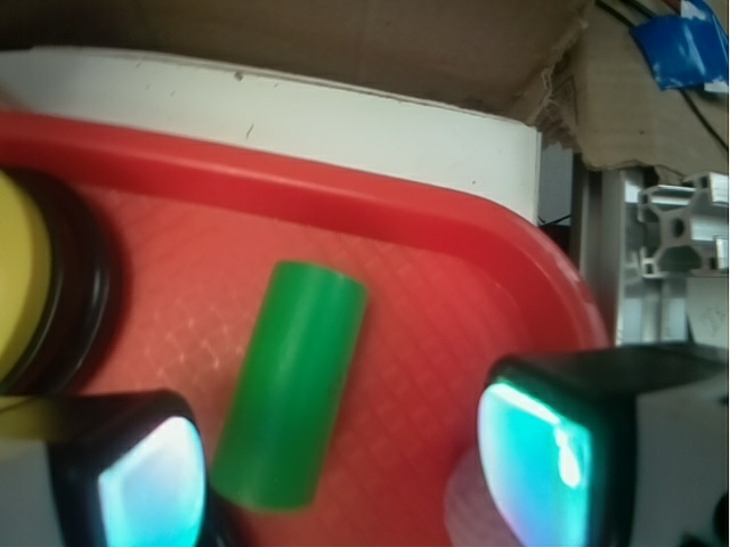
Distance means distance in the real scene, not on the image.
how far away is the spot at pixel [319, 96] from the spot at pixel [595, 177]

I'd say 0.111 m.

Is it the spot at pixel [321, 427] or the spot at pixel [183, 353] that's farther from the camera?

the spot at pixel [183, 353]

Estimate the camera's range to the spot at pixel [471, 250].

Its depth is about 0.129 m.

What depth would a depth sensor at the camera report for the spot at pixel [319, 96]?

Roughly 0.148 m.

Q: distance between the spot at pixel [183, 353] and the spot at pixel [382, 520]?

Estimated: 0.082 m.

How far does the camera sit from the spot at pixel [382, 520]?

The camera is 0.114 m from the spot at pixel [382, 520].

